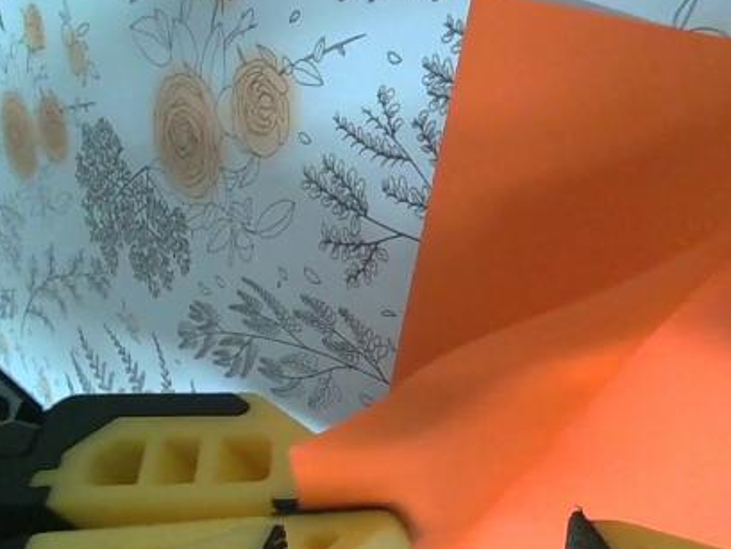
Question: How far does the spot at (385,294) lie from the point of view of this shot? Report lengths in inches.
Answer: 6.8in

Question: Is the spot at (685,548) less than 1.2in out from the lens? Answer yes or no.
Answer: no

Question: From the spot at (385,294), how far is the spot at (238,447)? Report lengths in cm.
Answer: 5.4cm

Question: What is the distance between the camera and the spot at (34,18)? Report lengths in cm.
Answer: 29.2cm

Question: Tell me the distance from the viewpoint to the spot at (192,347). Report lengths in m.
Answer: 0.251m

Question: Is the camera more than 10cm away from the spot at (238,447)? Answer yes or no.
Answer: yes

